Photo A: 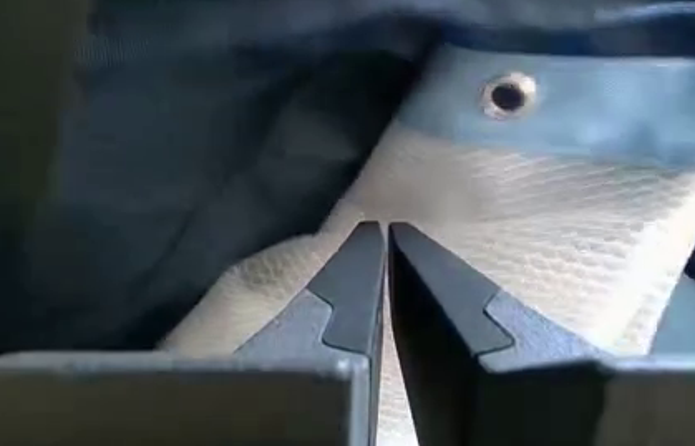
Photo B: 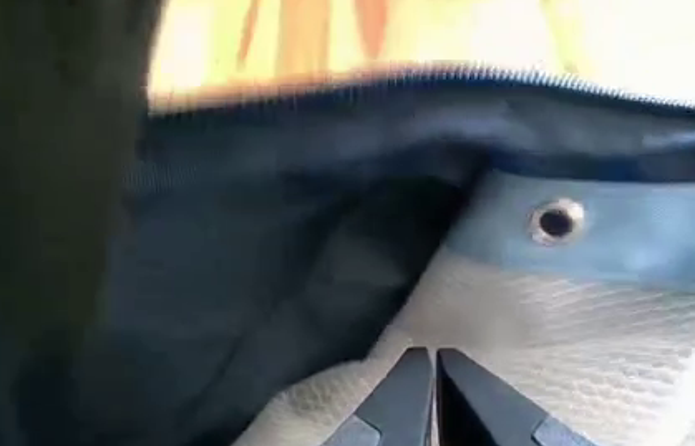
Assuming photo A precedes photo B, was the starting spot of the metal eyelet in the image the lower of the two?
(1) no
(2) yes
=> (1)
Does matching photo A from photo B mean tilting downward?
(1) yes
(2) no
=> (1)
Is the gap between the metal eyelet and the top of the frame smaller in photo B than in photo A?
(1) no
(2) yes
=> (1)
